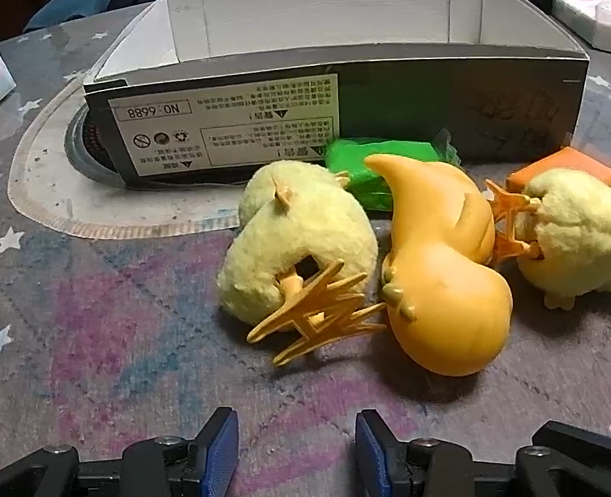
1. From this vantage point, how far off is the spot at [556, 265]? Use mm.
182 mm
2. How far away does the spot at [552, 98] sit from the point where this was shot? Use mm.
256 mm
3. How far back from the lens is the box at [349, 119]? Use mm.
263 mm
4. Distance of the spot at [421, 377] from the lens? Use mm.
188 mm
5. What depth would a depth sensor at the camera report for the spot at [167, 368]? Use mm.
197 mm
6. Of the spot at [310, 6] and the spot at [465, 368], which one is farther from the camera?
the spot at [310, 6]
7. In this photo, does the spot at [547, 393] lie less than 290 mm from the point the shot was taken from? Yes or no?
yes
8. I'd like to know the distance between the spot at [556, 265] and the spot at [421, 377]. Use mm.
70 mm
